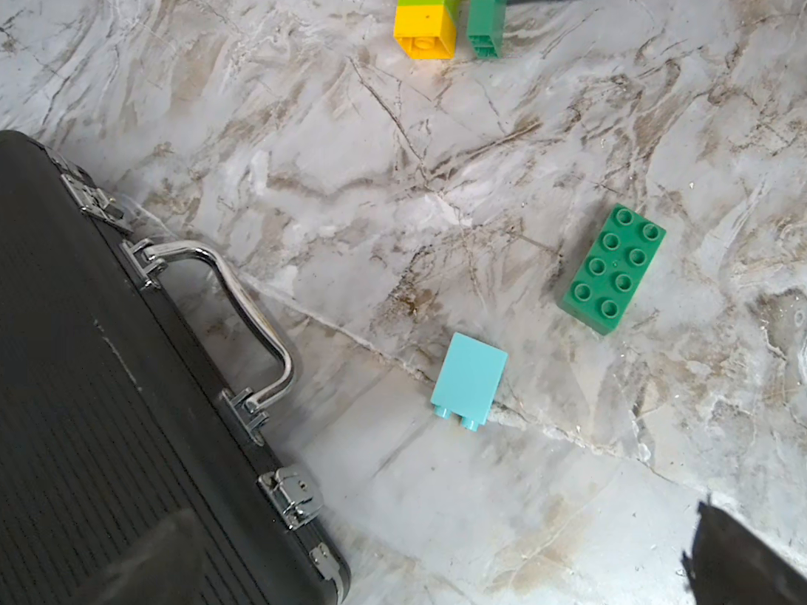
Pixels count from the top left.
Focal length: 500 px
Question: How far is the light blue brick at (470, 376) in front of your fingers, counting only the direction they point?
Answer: 15.1 centimetres

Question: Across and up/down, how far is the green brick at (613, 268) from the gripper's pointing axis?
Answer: right by 9.4 centimetres, down by 4.5 centimetres

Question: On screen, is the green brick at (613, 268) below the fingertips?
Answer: no

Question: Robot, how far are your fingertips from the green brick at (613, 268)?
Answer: 21.0 centimetres

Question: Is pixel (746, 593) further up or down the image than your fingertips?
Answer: down

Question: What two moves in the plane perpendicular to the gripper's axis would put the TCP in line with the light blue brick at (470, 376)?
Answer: right by 1.4 centimetres, down by 8.9 centimetres

